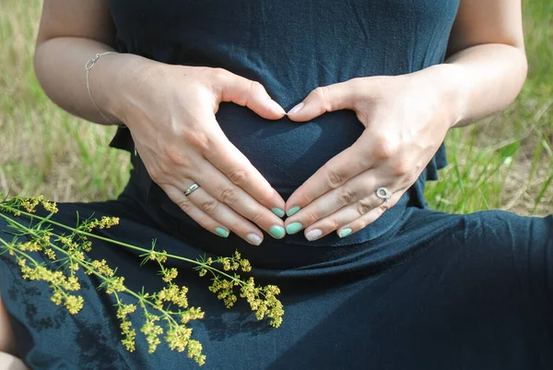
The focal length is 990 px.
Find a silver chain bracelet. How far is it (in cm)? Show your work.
Location: (88, 69)
Edge pixels: (96, 54), (108, 123)
Apparent size = sqrt((108 - 96)**2 + (123 - 54)**2) = 70 px
Physical size ~ 5.8 cm
Distance from the camera = focal length * physical size / apparent size = 990 * 5.8 / 70 = 82.0 cm
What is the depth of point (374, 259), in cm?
78.1
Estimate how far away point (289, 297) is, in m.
0.79
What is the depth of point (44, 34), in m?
0.89
